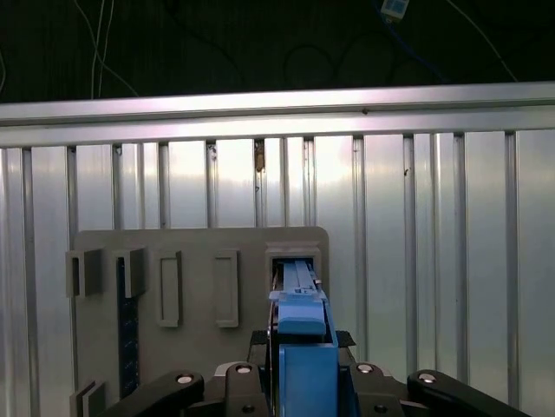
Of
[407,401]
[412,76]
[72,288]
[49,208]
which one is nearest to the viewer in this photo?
[407,401]

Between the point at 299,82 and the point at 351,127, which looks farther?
the point at 299,82

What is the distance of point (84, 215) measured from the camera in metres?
0.287

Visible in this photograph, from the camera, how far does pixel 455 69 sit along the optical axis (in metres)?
1.070

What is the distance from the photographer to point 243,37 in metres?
1.108

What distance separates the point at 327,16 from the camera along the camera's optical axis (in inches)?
42.82

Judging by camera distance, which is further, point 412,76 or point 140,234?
point 412,76

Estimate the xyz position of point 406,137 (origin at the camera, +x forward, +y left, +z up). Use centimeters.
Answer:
(27.9, -10.6, 6.2)

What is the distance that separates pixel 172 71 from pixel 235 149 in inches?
39.07

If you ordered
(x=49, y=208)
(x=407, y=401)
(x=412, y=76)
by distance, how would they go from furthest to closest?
(x=412, y=76) → (x=49, y=208) → (x=407, y=401)

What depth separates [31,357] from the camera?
291 mm

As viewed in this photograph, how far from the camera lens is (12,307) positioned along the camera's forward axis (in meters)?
0.291

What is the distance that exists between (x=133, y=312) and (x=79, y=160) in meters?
0.135

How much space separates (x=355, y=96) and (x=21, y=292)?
1.065 ft

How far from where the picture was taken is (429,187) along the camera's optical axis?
27.3 centimetres

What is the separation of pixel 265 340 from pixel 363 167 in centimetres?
17.5

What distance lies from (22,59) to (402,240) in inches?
56.26

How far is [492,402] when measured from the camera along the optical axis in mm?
98

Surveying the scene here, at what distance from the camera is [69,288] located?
256 mm

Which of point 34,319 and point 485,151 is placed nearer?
point 485,151

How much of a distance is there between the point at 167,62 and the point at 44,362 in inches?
41.63

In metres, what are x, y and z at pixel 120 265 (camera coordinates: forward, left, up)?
(0.254, 0.116, -0.038)

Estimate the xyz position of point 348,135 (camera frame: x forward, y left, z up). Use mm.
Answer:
(276, -58, 63)
